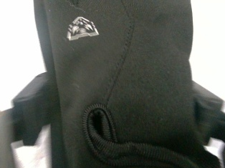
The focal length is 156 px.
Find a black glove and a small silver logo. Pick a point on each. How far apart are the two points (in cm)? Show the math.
Black glove: pixel (120, 86), depth: about 7.4 cm
Small silver logo: pixel (81, 28), depth: about 8.2 cm
Gap across the image: about 3.6 cm
Depth gap = 8.2 - 7.4 = 0.8 cm
Total distance = sqrt(gap across the image^2 + depth gap^2) = sqrt(3.6^2 + 0.8^2) = 3.7 cm
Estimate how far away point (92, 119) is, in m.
0.074
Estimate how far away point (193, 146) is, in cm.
7.1
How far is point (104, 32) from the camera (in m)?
0.081
